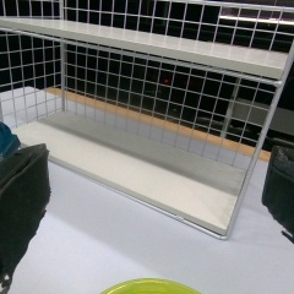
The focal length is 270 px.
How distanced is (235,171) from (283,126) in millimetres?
1405

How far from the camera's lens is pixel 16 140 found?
32.9cm

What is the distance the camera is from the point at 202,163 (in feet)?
1.450

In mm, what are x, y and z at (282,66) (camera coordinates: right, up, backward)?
(119, 71, -241)

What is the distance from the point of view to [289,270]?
0.958 ft

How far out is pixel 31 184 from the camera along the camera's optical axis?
0.081 m

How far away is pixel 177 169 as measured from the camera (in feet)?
1.364

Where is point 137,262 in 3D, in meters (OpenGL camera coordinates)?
(-0.010, -0.119, -0.273)

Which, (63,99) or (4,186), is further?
(63,99)

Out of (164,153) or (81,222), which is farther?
(164,153)

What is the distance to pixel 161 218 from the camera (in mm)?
335

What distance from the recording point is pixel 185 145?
51.4cm

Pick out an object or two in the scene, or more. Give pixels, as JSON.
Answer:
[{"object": "white two-tier wire shelf rack", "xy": [146, 80]}]

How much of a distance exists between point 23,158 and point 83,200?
275 millimetres

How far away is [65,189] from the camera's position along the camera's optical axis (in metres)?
0.361

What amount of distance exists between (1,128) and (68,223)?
0.531 ft

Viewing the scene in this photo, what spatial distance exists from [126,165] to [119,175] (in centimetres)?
3.0

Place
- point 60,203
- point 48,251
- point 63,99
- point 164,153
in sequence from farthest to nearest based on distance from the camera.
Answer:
point 63,99 → point 164,153 → point 60,203 → point 48,251
